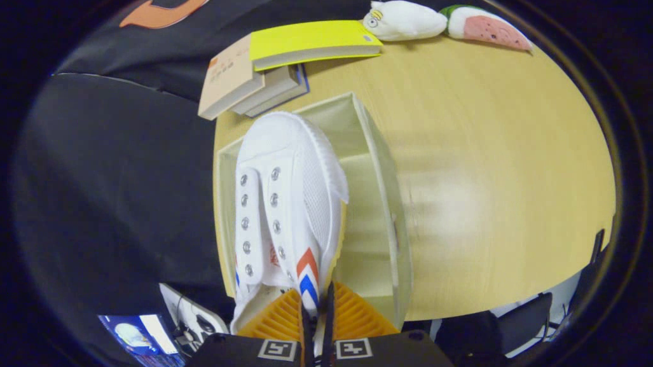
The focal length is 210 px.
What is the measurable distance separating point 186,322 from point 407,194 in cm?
91.3

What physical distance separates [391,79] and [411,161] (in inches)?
5.94

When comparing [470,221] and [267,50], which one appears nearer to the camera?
[470,221]

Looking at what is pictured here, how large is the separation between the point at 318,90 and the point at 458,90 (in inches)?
8.53

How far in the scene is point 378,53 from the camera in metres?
0.263

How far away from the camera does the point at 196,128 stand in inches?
24.36

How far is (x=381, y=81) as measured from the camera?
0.857 ft

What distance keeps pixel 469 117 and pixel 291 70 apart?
26.8 cm

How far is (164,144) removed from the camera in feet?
1.680

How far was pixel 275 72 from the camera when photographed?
27.1cm

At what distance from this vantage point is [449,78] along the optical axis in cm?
21.3

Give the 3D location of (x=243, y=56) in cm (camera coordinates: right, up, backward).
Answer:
(-14.4, 26.9, -27.7)

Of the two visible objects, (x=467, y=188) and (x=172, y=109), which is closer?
(x=467, y=188)

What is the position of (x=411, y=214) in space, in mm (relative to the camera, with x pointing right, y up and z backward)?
(97, -39, -218)

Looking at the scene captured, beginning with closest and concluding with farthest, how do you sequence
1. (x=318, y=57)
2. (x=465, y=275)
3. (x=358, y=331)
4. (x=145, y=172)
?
1. (x=358, y=331)
2. (x=465, y=275)
3. (x=318, y=57)
4. (x=145, y=172)

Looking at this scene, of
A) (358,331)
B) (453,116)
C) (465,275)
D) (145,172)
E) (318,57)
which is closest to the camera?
(358,331)

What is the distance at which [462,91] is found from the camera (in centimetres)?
20.4

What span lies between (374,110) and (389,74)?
0.270 ft

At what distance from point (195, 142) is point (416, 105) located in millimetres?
708

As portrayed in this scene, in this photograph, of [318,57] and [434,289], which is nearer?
[434,289]

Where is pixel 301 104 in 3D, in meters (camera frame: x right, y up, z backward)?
(-0.040, 0.150, -0.313)

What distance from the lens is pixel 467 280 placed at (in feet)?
0.561

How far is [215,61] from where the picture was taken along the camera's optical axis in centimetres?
34.2
